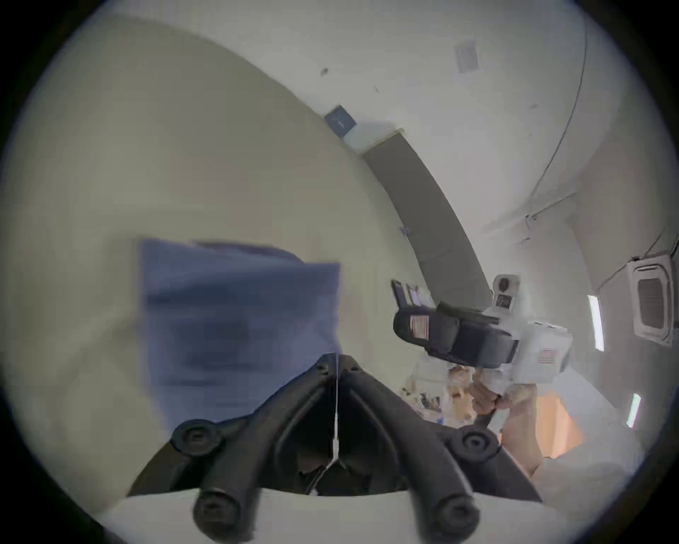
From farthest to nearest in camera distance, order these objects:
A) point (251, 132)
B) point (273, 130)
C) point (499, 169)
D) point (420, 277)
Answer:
1. point (499, 169)
2. point (420, 277)
3. point (273, 130)
4. point (251, 132)

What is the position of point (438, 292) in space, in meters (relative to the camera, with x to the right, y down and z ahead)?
(0.455, 0.089, 0.852)

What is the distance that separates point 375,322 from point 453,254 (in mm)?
660

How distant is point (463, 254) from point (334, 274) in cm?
75.9

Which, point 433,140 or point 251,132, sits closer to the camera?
point 251,132

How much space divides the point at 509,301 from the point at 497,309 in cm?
1.7

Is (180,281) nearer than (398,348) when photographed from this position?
Yes

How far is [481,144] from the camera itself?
4.241 feet

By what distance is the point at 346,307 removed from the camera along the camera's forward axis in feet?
1.093

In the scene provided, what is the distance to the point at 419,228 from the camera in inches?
36.33

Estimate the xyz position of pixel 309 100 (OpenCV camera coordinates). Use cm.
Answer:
(-15.3, -87.2, 76.0)

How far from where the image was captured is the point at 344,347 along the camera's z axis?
0.950ft

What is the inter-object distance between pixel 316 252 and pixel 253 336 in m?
0.183

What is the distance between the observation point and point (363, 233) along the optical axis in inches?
20.84

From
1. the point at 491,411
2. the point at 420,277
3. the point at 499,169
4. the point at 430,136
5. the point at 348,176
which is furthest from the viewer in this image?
the point at 499,169

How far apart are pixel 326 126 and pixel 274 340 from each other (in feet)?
3.312

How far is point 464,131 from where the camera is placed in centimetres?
113.7

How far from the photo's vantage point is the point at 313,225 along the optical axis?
13.47 inches

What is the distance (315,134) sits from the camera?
590 millimetres

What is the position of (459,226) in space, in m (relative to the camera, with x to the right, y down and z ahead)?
(0.573, -0.224, 0.837)

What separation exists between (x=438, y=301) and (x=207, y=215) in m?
0.915

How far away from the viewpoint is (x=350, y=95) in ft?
2.588

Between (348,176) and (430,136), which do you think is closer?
(348,176)
